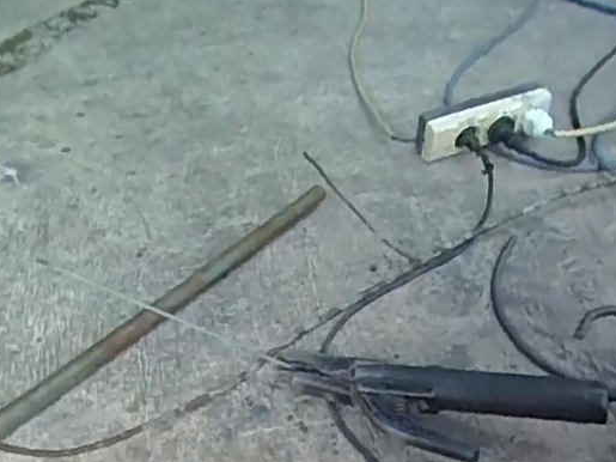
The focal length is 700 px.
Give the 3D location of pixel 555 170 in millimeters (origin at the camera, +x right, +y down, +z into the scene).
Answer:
(334, -81, 940)

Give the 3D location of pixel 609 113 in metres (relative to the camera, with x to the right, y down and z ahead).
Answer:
(0.478, -0.187, 1.105)

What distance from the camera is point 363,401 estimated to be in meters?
0.603

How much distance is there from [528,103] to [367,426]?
0.562 metres

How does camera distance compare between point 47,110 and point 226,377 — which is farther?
point 47,110

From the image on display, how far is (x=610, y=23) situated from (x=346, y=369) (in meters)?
1.100

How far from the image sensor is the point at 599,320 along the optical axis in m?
0.732

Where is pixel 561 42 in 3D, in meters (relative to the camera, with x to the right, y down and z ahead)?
(0.487, -0.362, 1.343)

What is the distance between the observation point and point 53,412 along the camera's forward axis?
604mm

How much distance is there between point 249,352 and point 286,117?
0.496m

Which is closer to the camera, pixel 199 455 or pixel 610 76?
pixel 199 455

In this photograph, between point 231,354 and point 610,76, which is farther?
point 610,76

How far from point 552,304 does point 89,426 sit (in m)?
0.481

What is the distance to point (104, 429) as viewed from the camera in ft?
1.953

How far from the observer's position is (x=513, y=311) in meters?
0.736

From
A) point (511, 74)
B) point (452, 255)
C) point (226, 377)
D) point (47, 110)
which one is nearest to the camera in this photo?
point (226, 377)

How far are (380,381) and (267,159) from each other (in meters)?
0.433

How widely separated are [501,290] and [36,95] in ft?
2.279

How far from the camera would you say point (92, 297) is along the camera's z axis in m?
0.721

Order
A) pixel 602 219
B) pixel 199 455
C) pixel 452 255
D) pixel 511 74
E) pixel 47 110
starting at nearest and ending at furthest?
pixel 199 455 → pixel 452 255 → pixel 602 219 → pixel 47 110 → pixel 511 74

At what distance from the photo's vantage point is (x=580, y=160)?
0.974m

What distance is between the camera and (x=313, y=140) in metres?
1.023

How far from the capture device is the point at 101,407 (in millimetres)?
615
